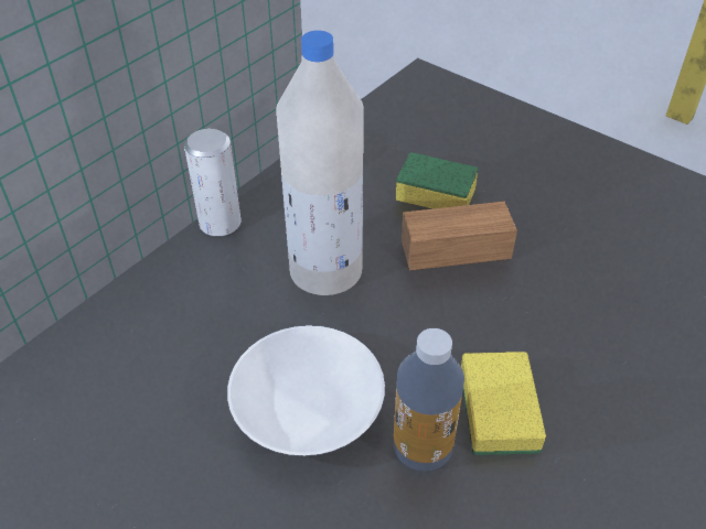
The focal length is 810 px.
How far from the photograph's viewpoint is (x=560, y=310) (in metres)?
0.932

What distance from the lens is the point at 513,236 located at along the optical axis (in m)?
0.961

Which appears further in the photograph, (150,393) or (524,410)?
(150,393)

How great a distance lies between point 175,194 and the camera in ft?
4.569

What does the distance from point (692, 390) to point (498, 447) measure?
23.0 cm

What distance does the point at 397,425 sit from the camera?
0.764 meters

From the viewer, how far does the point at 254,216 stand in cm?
104.4

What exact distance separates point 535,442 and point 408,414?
14.3 cm

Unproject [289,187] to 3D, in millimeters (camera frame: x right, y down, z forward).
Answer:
(-67, -81, 851)

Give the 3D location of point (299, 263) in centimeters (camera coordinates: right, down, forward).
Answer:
(-6.1, -0.1, 92.6)

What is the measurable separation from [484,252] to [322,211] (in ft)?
0.754

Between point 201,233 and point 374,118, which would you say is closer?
point 201,233

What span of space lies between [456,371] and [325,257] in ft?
0.817

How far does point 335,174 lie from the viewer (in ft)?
2.694

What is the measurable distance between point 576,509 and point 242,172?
953 mm

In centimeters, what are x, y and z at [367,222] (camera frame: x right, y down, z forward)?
(1.9, -5.5, 103.7)

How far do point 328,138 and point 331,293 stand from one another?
0.226 m

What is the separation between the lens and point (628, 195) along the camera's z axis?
1.071m

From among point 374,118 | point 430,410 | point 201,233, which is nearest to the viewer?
point 430,410

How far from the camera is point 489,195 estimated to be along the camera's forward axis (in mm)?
1072

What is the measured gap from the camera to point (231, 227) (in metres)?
1.010

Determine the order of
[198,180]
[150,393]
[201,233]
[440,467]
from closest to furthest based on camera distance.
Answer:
[440,467]
[150,393]
[198,180]
[201,233]
